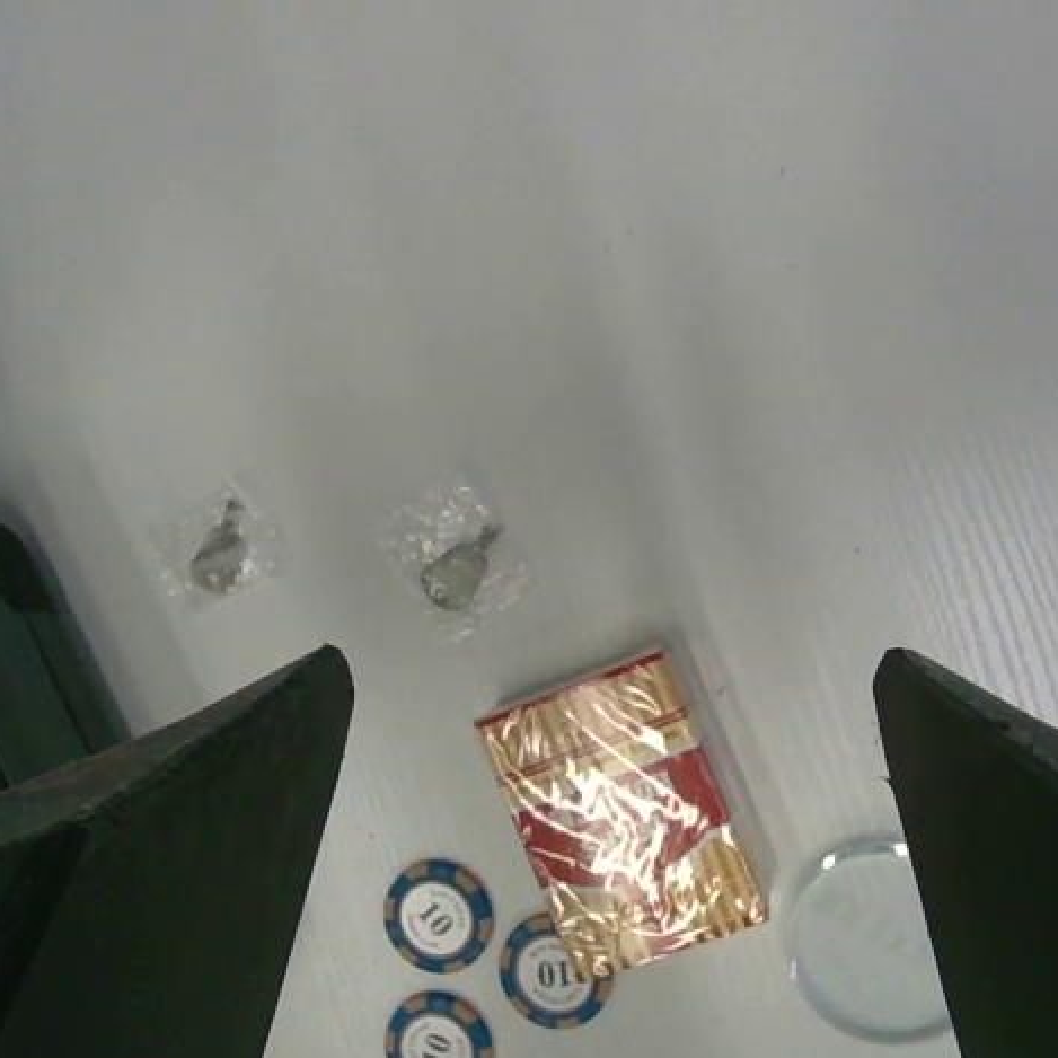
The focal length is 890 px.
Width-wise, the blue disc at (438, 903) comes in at 3.9 centimetres.
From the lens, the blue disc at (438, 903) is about 31.1 centimetres away.
